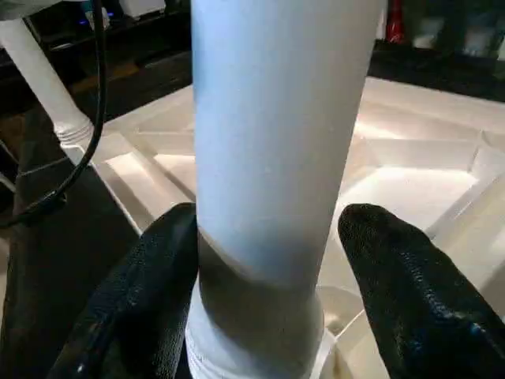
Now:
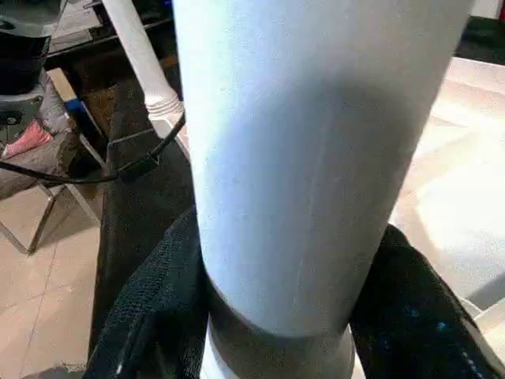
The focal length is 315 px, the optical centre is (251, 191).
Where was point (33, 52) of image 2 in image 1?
out of view
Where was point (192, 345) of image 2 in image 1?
on the gripper
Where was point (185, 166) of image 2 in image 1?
[103, 195]
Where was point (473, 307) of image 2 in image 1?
hidden
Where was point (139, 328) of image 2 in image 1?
on the gripper
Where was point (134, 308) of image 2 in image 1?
on the gripper
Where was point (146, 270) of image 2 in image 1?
on the gripper
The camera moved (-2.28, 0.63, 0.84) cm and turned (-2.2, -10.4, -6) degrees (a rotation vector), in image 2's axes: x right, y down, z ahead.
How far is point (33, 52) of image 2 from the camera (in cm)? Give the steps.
Same point in image 1: out of view, so can't triangulate
Depth by eye ~ 17.4 cm
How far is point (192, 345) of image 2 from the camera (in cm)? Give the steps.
Same point in image 1: it moves with the camera, so can't triangulate
Depth by eye ~ 6.7 cm
